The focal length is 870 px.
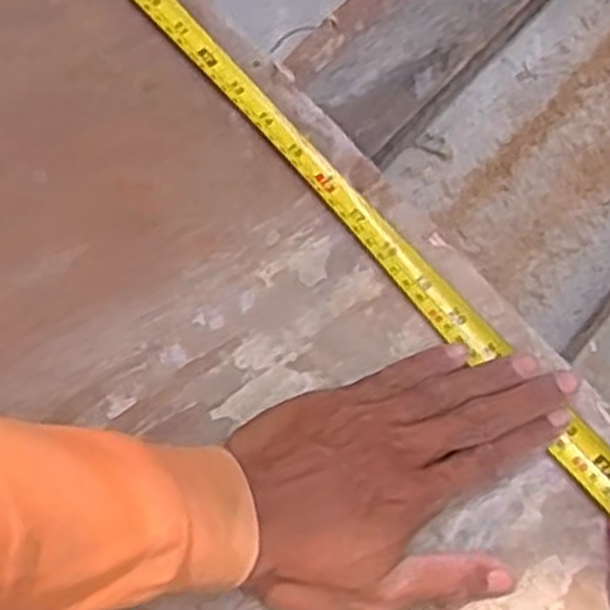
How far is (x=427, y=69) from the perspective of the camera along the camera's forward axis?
511 millimetres

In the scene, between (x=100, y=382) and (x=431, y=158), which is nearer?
(x=100, y=382)

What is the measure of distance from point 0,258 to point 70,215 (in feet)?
0.140

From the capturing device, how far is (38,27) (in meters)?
0.474

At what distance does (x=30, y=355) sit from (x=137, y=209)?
0.095 meters

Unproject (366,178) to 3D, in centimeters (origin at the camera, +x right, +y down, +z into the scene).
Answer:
(3.2, -6.8, 47.1)

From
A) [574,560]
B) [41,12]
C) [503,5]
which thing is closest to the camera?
[574,560]

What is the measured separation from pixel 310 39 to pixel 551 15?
16.3 cm

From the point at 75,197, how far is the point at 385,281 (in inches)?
6.66

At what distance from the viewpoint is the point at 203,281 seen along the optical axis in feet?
1.459

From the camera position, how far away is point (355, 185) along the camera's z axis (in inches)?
18.57

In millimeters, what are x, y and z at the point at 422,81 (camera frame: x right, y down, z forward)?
(67, -130, 509)

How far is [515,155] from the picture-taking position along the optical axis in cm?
55.9

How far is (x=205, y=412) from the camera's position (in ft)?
1.392

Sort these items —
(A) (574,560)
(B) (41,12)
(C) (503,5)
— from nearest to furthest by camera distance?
(A) (574,560) < (B) (41,12) < (C) (503,5)

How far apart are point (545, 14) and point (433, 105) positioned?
13.8cm

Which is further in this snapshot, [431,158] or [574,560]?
[431,158]

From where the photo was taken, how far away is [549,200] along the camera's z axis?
55.4cm

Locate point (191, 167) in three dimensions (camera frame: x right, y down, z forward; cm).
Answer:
(-6.2, -7.4, 46.3)

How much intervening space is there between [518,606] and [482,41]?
315 mm

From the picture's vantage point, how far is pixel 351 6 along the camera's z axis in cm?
57.2

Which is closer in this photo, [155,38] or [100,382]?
[100,382]

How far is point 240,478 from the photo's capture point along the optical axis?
1.184 feet
